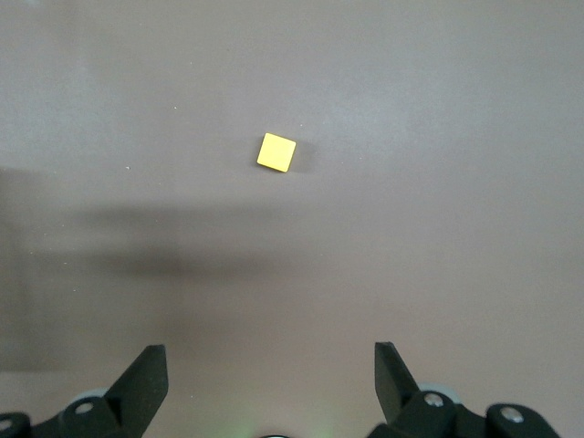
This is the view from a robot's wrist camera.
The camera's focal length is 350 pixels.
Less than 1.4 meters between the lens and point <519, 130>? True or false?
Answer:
true
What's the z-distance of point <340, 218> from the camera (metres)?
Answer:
0.621 meters
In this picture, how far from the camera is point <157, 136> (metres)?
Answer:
0.605 meters
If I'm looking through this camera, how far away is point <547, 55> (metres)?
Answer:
0.560 meters
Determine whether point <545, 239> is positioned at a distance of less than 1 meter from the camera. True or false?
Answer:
true
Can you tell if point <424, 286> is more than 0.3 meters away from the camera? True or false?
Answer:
true
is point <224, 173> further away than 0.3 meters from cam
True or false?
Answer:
true
